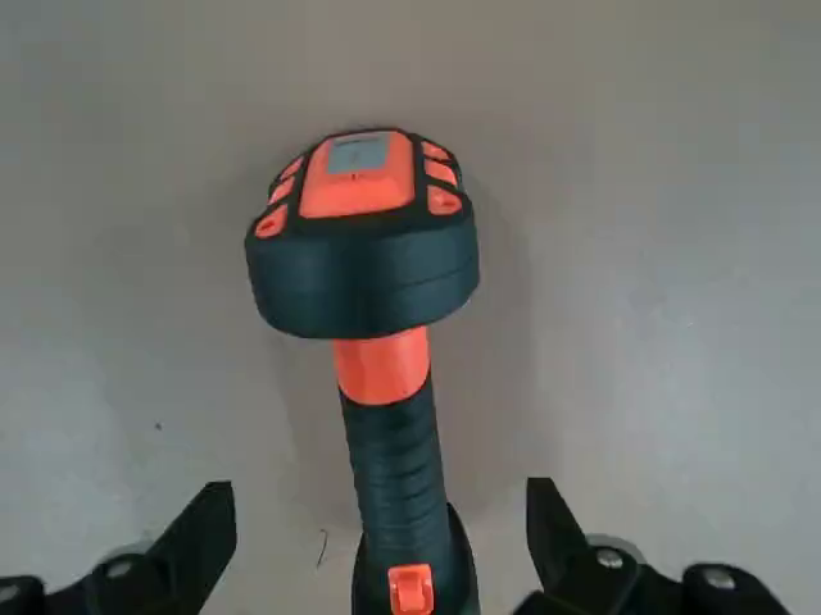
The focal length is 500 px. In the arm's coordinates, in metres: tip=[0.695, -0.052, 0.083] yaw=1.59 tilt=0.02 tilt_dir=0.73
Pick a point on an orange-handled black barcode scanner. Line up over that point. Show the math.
Orange-handled black barcode scanner: at (363, 253)
Where the gripper would land: (385, 479)
Offset right in the picture ≈ -0.003 m
Offset up in the picture ≈ 0.072 m
Picture right, in the arm's axes = (cos(yaw), sin(yaw)) = (cos(1.59), sin(1.59)) = (-0.019, 1.000)
Picture up, in the arm's axes = (-sin(yaw), cos(yaw)) = (-1.000, -0.019)
Move = offset right * picture right + offset up * picture up = -0.003 * (-0.019, 1.000) + 0.072 * (-1.000, -0.019) = (-0.072, -0.004) m
New position = tip + move = (0.695, -0.052) + (-0.072, -0.004) = (0.623, -0.056) m
Length of the move = sqrt((-0.072)^2 + (-0.004)^2) = 0.072 m
Lined up already (within 0.02 m)? 0.072 >= 0.02, so no
